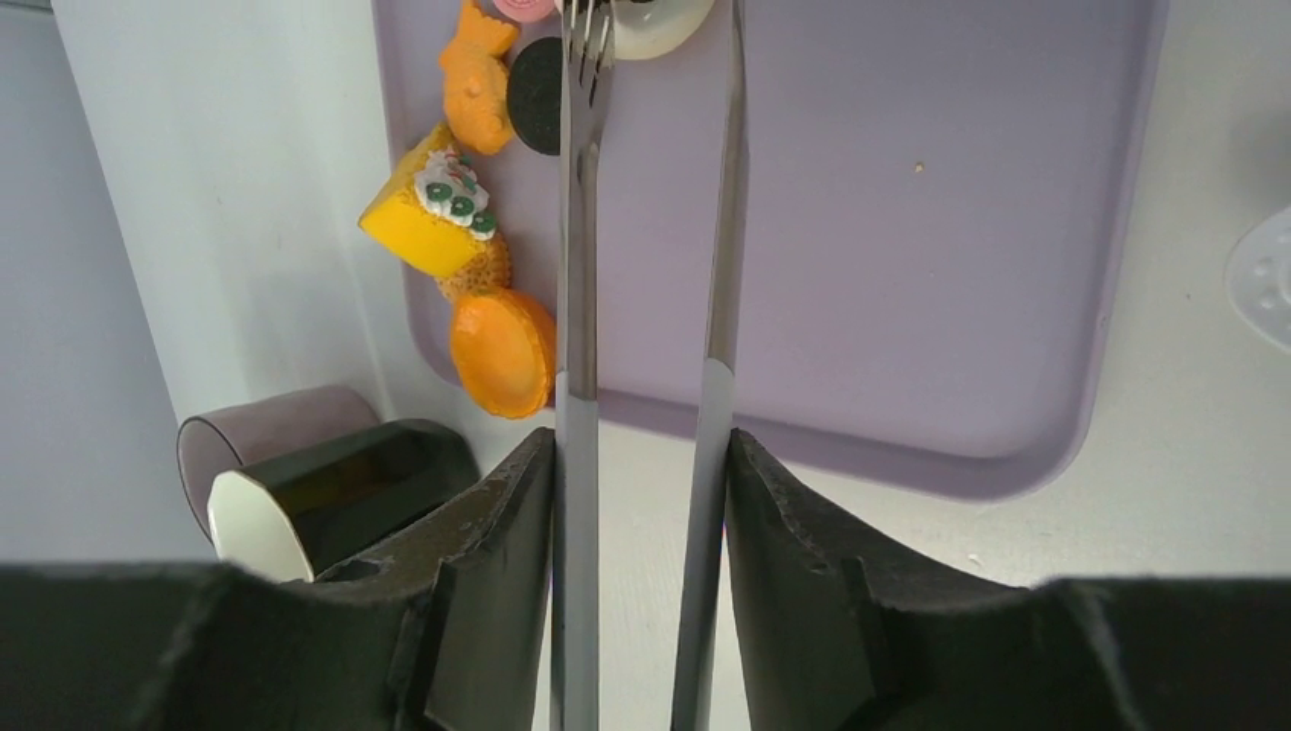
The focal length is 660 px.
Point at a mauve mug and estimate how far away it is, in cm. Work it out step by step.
Location: (244, 434)
Endpoints: (184, 487), (334, 386)
Apparent span = √((334 - 184)² + (487 - 386)²) = 181 px
Real span ≈ 10.3 cm
Distance from the camera = focal length · real span / apparent span = 660 · 10.3 / 181 = 37.6 cm
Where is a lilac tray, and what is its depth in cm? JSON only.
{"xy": [947, 113], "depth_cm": 20.1}
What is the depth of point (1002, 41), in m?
0.19
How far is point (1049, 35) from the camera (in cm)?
18.2
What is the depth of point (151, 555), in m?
0.63
